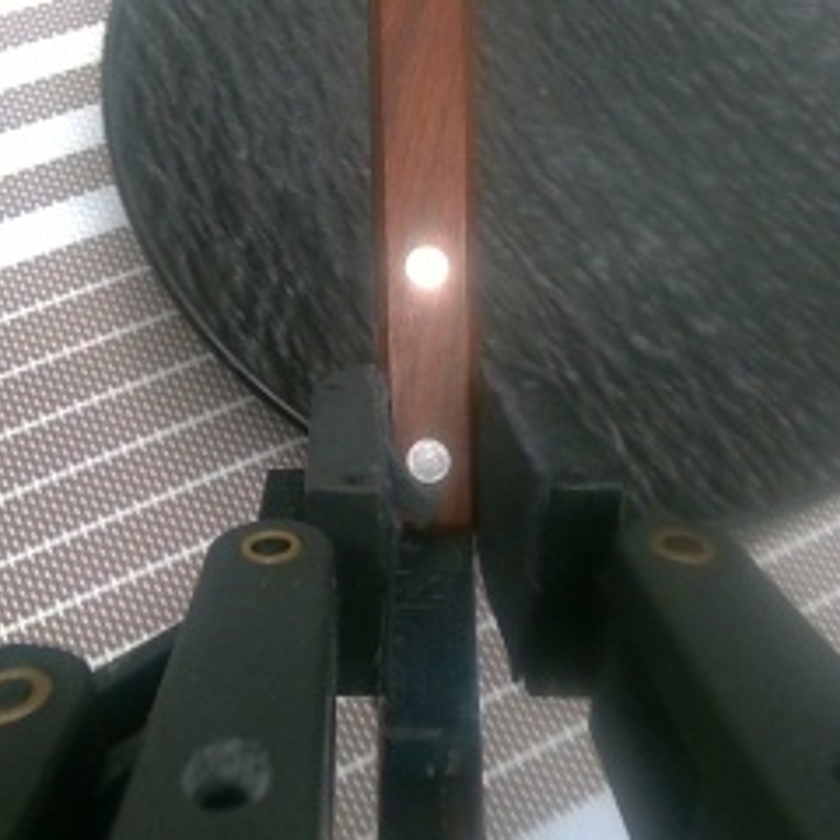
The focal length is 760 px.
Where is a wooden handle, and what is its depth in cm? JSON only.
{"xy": [439, 404], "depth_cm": 9.9}
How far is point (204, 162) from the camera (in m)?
0.16
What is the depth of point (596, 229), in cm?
17.6
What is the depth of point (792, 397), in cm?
15.8
